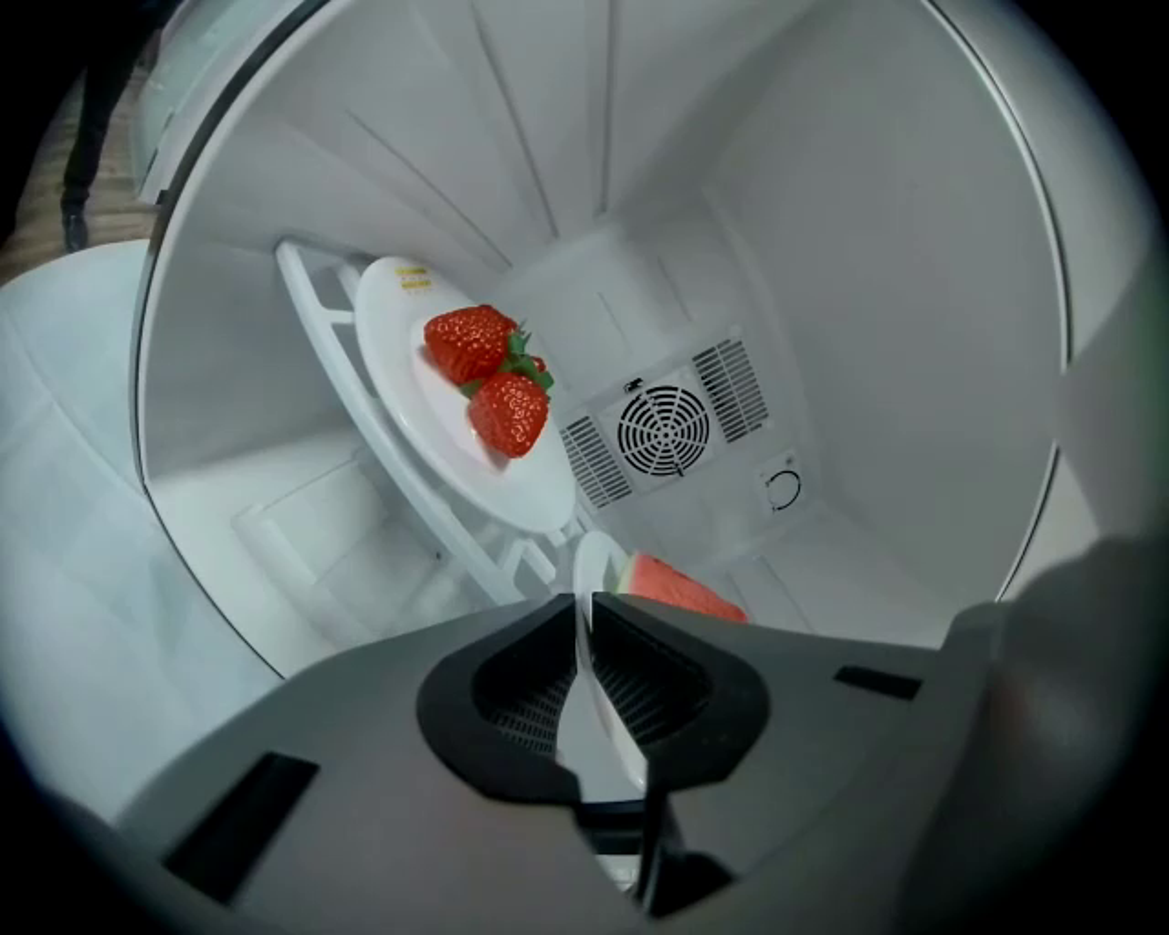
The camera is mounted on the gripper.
Depth check: which is nearer the camera, the food near 508,408 or the fan vent near 724,367? -> food
What gripper opening do I need for the food near 508,408, in inches? Round it. -> 1
How far away does the plate near 415,404 sit from the point where this was shot, in inches? Round it. -> 3
How far would I have to move to get from the plate near 415,404 to the fan vent near 724,367 in a straight line, in inches? Round it. -> 9
